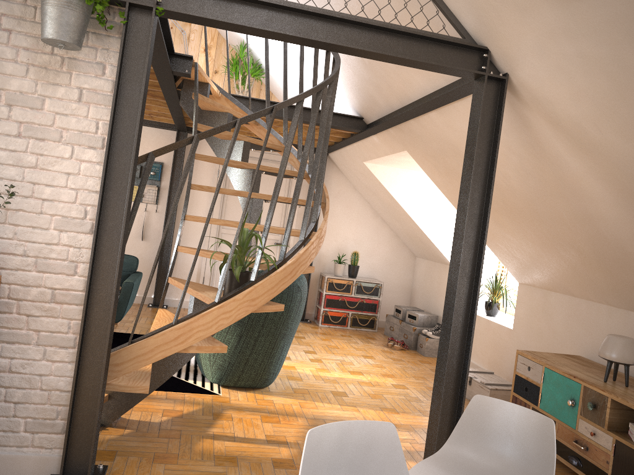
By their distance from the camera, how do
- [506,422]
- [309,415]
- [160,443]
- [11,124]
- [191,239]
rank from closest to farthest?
[506,422] < [11,124] < [160,443] < [309,415] < [191,239]

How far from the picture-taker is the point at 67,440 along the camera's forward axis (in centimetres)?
265

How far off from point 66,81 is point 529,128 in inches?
101

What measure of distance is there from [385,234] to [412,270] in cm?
67

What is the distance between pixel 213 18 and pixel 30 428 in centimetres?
221

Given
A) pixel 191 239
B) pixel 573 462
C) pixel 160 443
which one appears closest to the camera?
pixel 160 443

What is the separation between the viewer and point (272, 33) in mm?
2822

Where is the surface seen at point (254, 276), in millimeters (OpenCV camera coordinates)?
(-370, 365, 3226)

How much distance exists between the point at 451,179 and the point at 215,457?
2.98 m

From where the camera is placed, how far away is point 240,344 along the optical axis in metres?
4.28

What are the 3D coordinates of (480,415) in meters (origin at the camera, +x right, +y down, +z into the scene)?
(0.61, 0.75, 2.04)

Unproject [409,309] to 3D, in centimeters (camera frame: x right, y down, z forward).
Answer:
(122, 125, 721)

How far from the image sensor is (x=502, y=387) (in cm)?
477

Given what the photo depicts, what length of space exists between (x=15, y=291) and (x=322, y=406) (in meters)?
2.47

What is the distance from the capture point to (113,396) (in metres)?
3.35

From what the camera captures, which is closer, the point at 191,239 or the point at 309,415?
the point at 309,415

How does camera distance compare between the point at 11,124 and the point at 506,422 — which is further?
the point at 11,124

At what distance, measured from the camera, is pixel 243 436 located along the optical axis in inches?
137

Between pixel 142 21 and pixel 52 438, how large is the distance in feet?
6.92

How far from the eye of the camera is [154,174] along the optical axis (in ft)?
23.9

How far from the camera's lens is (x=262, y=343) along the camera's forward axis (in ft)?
14.1

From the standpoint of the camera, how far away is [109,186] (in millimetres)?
2702

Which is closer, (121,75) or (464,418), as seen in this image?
(464,418)
